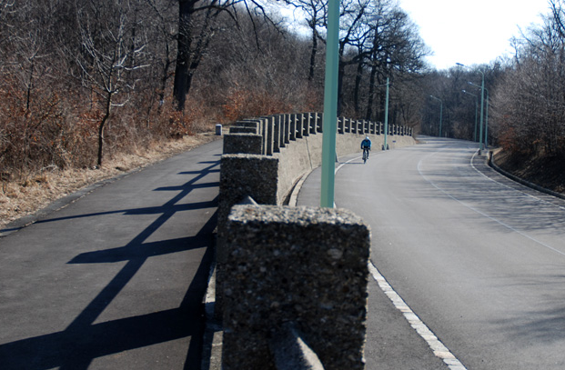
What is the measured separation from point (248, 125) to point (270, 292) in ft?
42.1

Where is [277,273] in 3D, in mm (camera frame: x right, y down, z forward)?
(-22, 398, 2824)

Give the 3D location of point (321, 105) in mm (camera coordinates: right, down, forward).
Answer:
(3512, -7172, 54815)

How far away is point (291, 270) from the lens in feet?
9.29

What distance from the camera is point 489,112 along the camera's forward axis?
52.9 m

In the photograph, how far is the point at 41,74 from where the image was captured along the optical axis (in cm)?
1752

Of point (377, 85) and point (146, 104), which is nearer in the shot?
point (146, 104)

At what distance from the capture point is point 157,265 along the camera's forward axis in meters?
8.76

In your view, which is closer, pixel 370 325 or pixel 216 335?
pixel 216 335

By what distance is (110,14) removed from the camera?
29.2 meters

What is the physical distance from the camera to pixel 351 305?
286 centimetres

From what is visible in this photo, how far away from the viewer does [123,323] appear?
6.48 meters

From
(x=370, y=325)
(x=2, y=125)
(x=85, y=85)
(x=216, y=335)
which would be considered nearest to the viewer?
(x=216, y=335)

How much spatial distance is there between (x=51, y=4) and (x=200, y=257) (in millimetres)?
26619

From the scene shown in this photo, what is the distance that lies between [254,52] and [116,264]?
115 feet

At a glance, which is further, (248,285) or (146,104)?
(146,104)

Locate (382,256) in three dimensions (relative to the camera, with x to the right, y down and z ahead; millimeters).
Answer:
(1769, 1267, 10835)

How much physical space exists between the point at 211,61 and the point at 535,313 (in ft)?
150

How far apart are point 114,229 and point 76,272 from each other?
272 cm

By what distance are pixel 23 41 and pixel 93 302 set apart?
12.8 m

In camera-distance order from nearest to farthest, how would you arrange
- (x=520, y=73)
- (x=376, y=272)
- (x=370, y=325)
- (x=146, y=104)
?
(x=370, y=325) → (x=376, y=272) → (x=146, y=104) → (x=520, y=73)

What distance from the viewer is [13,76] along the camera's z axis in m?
16.4

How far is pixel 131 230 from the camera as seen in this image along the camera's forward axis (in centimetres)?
1095
